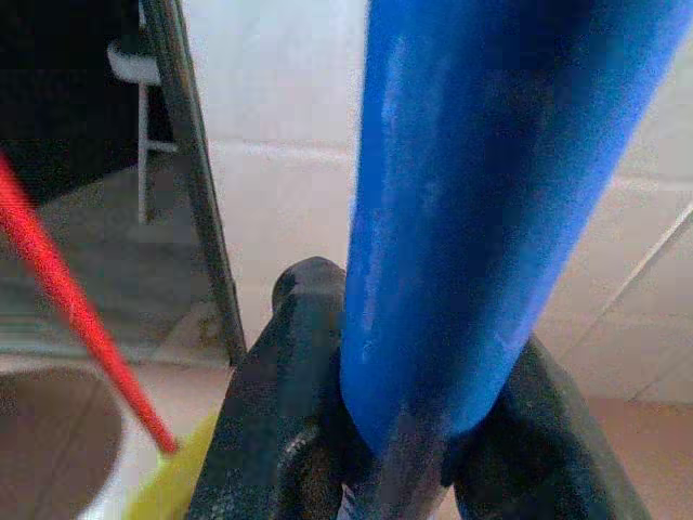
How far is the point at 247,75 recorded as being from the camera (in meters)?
0.387

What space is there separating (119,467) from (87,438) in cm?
8.4

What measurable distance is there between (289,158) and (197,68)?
0.119 metres

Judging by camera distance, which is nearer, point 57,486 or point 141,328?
point 57,486

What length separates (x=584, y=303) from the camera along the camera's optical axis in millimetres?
613

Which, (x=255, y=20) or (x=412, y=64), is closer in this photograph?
(x=412, y=64)

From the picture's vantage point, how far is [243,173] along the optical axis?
47.9 centimetres

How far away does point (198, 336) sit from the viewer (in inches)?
34.29

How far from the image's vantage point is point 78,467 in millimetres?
700

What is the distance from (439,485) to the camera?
0.220 feet

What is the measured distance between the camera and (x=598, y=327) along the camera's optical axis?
0.657 m

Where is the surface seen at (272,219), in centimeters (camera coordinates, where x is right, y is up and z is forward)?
(-9.3, 4.5, 53.2)

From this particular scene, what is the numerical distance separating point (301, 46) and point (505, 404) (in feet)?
1.194

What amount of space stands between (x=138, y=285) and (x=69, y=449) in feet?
1.084

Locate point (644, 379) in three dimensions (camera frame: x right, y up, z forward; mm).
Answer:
(525, -219, 776)

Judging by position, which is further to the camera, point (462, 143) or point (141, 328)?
point (141, 328)

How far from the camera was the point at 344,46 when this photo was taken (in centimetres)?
35.8

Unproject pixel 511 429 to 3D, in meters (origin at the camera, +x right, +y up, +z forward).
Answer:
(0.021, -0.023, 0.058)

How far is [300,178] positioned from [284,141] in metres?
0.049

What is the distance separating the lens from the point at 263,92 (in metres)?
0.399

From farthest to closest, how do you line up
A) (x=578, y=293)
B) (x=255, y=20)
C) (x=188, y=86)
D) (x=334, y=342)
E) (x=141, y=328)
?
(x=141, y=328) → (x=578, y=293) → (x=188, y=86) → (x=255, y=20) → (x=334, y=342)

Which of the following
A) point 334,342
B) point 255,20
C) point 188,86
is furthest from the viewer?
point 188,86

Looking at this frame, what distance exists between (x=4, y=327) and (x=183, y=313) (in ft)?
1.092
